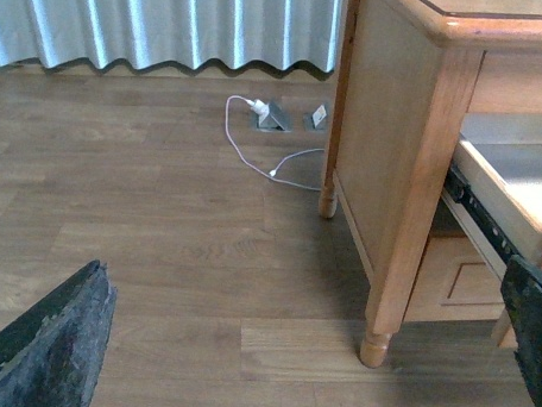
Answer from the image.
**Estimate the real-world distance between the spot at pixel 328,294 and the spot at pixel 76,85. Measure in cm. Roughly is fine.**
It's about 113 centimetres.

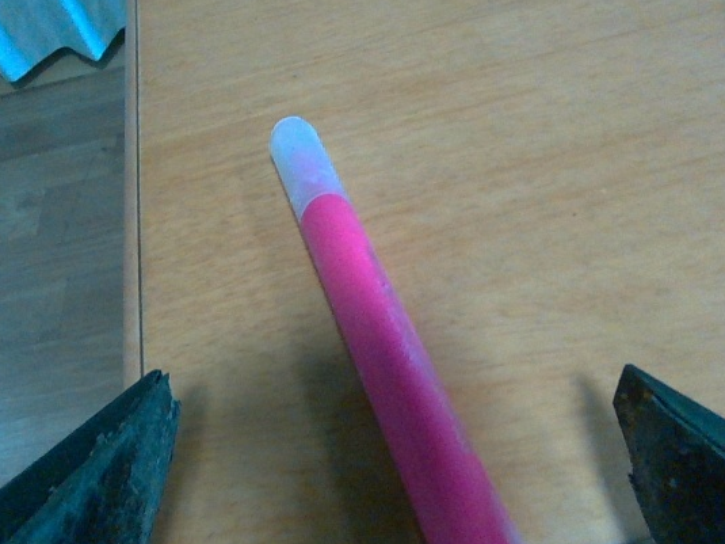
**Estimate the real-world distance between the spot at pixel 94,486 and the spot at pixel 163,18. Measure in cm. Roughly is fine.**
It's about 23 centimetres.

